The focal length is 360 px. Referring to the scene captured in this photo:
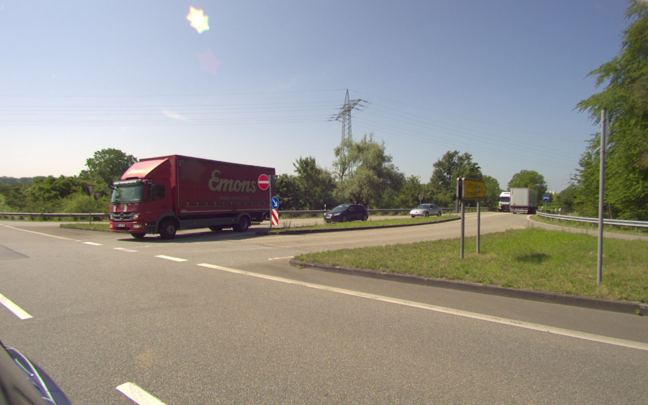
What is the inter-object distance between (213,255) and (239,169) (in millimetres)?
9320

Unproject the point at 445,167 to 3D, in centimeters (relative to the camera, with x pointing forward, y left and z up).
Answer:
(7522, -2571, 715)

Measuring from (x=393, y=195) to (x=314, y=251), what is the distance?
41.2m

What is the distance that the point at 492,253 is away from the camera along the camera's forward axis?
344 inches

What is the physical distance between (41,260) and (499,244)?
43.8 feet

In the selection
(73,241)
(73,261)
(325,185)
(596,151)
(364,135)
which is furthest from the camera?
(364,135)

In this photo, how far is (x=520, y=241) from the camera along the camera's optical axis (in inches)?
456

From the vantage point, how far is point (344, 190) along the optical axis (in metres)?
48.7

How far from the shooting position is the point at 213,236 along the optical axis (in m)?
16.4

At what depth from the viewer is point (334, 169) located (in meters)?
54.1

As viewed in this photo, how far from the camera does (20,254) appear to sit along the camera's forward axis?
1072 cm

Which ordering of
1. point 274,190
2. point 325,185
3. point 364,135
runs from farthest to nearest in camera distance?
point 364,135 > point 325,185 > point 274,190

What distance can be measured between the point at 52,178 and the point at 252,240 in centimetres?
6054

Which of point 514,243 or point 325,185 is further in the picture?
point 325,185

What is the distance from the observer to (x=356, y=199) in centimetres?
5244

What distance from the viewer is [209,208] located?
17.1 m

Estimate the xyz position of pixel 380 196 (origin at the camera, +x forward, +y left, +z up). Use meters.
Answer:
(52.78, -8.40, 0.81)

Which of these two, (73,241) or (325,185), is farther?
(325,185)

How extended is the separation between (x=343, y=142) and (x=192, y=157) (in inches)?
1737

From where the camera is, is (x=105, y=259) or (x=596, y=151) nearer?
(x=105, y=259)

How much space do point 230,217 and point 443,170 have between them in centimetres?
6480

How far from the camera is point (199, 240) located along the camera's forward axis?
575 inches

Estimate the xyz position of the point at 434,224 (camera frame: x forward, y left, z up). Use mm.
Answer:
(24473, -7576, -1446)
